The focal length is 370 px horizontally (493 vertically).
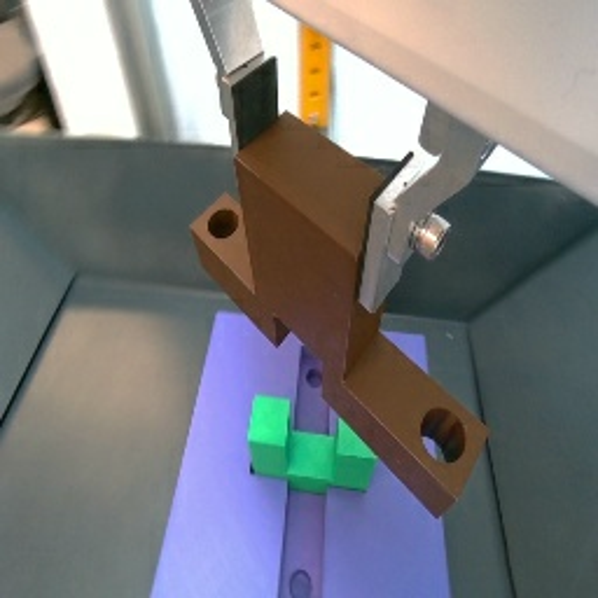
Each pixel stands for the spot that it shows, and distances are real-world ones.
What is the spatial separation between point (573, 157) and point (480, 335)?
425 mm

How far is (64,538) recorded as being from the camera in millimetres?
349

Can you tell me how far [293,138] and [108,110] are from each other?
0.384 metres

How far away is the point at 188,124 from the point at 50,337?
271 mm

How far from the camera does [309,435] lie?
331mm

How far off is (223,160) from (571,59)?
38.7 cm

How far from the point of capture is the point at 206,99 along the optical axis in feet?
1.516

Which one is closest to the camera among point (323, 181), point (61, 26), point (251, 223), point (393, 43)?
point (393, 43)

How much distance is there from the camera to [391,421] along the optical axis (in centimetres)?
16.7

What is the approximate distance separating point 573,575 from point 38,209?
0.638 meters

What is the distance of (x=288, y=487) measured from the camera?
334 millimetres

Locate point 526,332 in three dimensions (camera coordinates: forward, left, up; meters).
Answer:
(0.396, -0.257, -0.028)

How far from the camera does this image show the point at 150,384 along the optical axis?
16.87 inches

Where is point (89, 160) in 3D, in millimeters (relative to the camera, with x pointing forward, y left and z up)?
(426, 238, 122)

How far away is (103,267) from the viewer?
0.497 m

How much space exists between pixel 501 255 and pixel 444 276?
63 mm

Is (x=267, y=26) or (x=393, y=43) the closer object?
(x=393, y=43)

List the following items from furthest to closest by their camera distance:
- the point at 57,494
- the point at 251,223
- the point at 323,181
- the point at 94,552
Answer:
the point at 57,494 → the point at 94,552 → the point at 251,223 → the point at 323,181

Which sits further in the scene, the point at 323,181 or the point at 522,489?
the point at 522,489

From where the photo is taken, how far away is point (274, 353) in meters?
0.386

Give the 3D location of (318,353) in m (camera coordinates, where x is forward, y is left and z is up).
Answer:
(0.178, -0.013, -0.020)

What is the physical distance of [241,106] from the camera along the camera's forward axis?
0.137 m

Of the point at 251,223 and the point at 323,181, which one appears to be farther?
the point at 251,223
